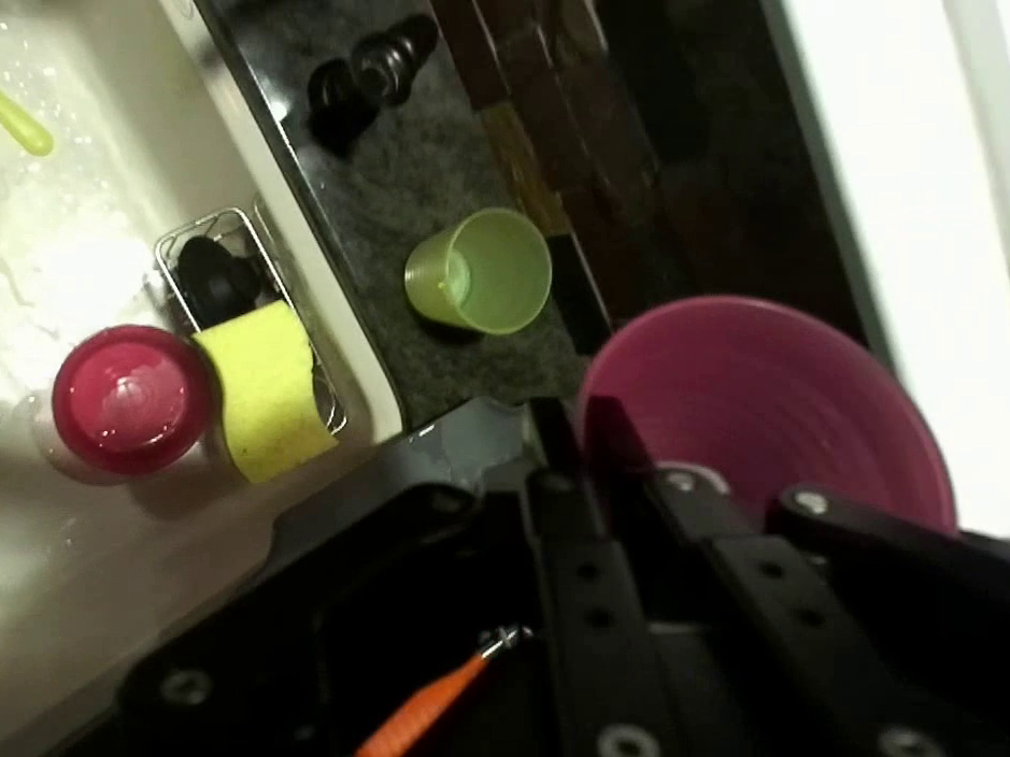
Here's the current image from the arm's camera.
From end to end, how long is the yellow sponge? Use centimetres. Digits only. 11
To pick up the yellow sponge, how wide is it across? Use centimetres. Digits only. 7
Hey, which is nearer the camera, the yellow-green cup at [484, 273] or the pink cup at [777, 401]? pink cup
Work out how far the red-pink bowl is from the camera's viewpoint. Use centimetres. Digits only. 66
